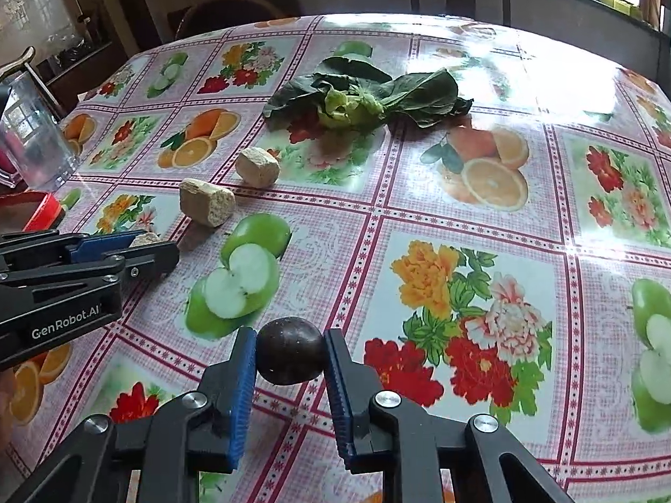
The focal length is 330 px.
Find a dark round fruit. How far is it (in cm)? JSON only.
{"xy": [292, 350], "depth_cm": 11.1}
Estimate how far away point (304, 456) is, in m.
0.118
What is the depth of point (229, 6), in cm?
131.7
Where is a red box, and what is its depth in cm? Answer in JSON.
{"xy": [22, 210], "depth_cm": 30.4}
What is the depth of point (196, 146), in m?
0.289
